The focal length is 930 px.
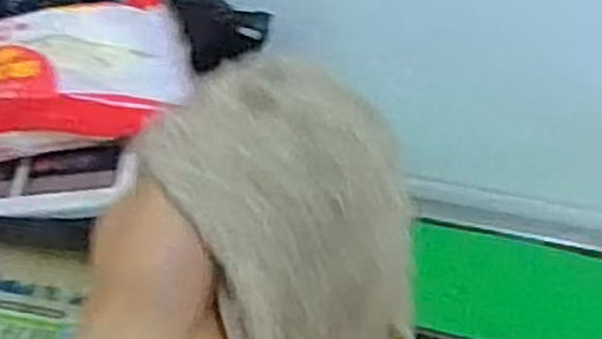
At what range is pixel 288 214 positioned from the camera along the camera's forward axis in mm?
371

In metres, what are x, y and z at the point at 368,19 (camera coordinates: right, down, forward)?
(0.059, -0.130, 0.803)

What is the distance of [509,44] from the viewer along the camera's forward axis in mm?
819

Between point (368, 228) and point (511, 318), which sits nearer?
point (368, 228)

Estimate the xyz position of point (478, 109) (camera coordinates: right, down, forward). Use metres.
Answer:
(0.162, -0.055, 0.838)

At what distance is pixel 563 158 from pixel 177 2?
1.240ft

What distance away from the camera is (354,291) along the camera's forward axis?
0.396m

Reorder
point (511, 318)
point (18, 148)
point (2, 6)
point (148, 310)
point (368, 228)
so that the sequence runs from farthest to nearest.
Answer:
1. point (2, 6)
2. point (511, 318)
3. point (18, 148)
4. point (368, 228)
5. point (148, 310)

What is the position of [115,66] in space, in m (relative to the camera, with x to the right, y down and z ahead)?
(-0.133, -0.074, 0.667)

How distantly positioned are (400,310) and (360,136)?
96 millimetres

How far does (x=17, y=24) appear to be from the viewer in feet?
2.196

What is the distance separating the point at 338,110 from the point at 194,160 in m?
0.080

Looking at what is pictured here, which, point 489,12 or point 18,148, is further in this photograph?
point 489,12

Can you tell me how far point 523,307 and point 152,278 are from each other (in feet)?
1.515

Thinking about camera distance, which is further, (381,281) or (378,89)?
(378,89)

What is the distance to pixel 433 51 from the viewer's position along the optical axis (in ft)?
2.699

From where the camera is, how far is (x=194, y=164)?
0.338 m

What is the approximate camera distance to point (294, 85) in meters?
0.386

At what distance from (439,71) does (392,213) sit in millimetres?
449

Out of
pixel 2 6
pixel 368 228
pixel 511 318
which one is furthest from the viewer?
pixel 2 6

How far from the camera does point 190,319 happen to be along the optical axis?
0.335m

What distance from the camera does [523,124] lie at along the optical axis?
838mm

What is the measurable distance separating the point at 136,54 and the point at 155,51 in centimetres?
1.5
